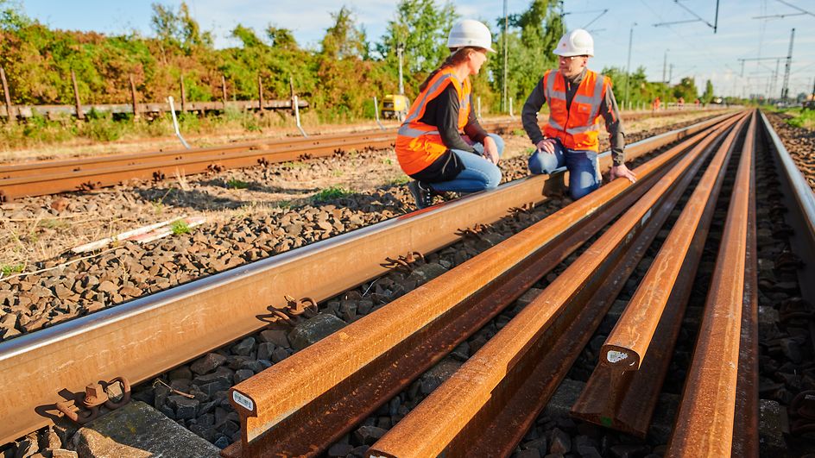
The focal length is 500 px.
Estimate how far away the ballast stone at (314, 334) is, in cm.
233.8
